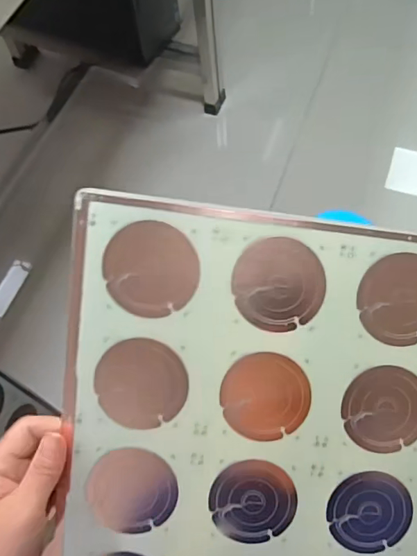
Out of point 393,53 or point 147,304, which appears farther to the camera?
point 393,53

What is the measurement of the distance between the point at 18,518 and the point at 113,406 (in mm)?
92

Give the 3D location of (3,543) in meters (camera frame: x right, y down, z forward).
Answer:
(-0.129, 0.172, 0.301)

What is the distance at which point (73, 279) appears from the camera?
1.126 feet

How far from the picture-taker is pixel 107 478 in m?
0.338

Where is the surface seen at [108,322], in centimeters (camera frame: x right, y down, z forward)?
(-6.6, 3.5, 34.1)

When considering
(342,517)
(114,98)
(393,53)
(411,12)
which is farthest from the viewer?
(393,53)

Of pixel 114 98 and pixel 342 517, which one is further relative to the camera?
pixel 114 98

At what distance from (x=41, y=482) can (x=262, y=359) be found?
0.170 metres

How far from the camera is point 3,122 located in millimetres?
1453

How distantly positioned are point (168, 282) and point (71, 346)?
0.081m

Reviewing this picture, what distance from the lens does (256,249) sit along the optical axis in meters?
0.337

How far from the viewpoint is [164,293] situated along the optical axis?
1.116 ft

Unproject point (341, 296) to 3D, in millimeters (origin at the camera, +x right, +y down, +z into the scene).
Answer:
(94, 16, 328)

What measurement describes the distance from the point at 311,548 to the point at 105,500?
6.15 inches

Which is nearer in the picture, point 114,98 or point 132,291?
point 132,291

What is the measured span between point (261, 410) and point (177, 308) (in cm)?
9.4

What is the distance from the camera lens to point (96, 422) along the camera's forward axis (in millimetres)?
339

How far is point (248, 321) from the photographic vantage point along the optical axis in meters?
0.334

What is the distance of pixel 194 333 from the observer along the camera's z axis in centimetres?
33.8

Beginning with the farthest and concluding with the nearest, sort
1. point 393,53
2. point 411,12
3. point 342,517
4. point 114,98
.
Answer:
point 393,53, point 411,12, point 114,98, point 342,517

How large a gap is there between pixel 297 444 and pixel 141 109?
3.981 feet

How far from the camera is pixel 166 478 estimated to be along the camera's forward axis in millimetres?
337
